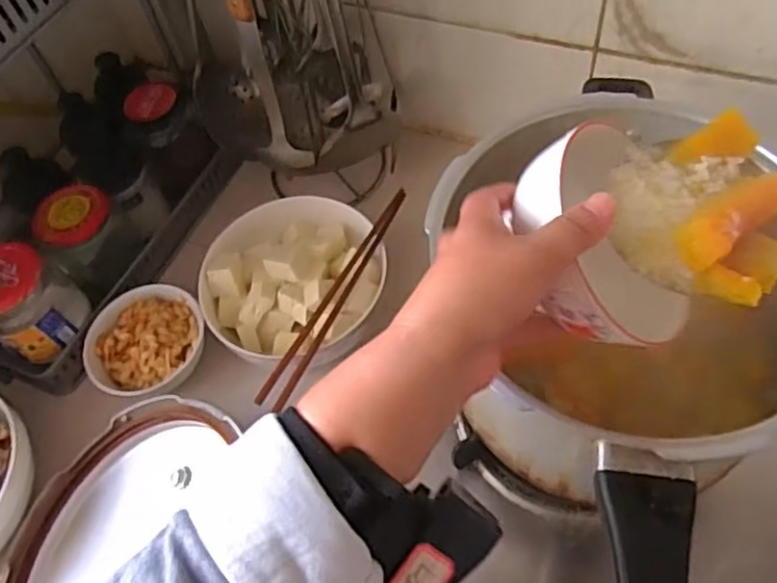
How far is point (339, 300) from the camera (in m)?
0.60
